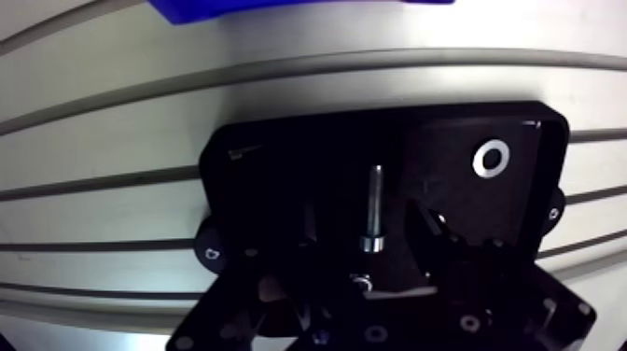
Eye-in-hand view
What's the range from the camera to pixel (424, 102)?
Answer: 17.1 cm
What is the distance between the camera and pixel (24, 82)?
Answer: 16.2 cm
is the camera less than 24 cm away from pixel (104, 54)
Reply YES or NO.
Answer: YES
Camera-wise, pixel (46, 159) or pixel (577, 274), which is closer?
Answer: pixel (46, 159)
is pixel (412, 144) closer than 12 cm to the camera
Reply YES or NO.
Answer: NO
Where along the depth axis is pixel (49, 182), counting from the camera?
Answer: 19.5 cm
